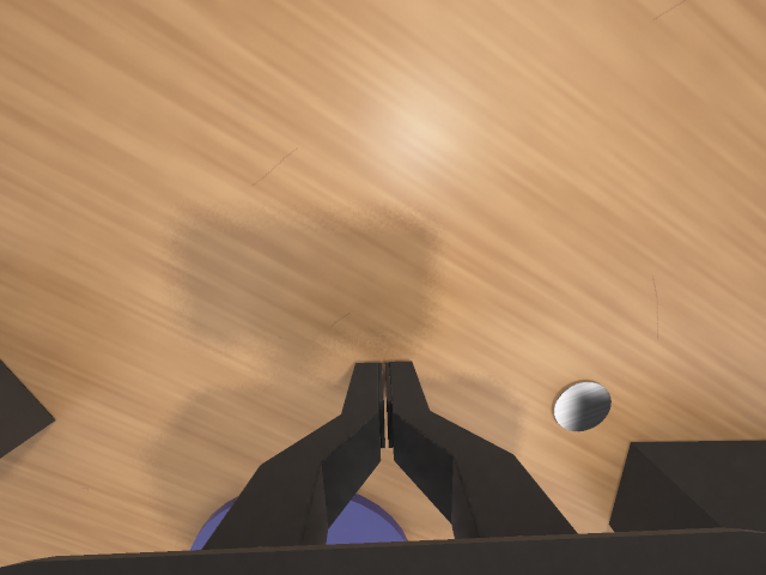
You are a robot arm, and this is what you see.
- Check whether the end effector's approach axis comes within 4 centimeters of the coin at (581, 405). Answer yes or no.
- no
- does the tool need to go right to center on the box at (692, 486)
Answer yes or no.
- yes
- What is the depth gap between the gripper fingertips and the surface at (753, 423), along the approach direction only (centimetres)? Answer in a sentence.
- It's 0.5 centimeters.
